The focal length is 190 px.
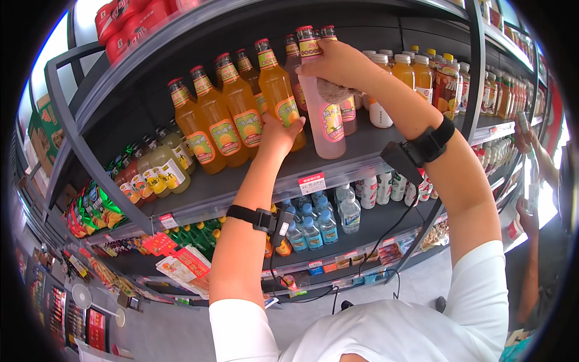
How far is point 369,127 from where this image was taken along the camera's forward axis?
442 millimetres

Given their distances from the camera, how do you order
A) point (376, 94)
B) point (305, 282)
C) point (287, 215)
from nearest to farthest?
1. point (376, 94)
2. point (287, 215)
3. point (305, 282)

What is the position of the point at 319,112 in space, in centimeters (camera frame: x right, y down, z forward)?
(4.8, -13.4, 30.4)

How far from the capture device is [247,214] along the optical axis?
0.288 metres

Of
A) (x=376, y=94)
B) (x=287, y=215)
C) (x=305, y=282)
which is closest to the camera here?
(x=376, y=94)

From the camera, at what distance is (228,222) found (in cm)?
28.1

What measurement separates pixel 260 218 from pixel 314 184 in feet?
0.437

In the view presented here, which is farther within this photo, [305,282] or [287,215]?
[305,282]

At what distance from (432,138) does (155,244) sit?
2.107 feet

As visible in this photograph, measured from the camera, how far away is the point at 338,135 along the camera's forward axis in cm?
34.0

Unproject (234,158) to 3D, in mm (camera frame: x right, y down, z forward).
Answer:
(-148, -77, 449)

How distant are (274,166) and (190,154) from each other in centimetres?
33.3

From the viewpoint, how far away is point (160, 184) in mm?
410

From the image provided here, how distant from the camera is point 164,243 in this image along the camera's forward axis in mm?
412

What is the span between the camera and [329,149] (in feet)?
1.213

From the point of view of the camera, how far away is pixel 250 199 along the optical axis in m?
0.296

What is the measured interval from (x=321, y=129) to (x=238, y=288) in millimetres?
304

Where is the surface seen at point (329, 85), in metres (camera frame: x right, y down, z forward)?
(0.052, -0.145, 0.228)

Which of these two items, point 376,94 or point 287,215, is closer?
point 376,94

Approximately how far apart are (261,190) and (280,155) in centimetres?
7.4

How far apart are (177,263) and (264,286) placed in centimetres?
50.6

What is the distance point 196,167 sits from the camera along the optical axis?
50.0cm
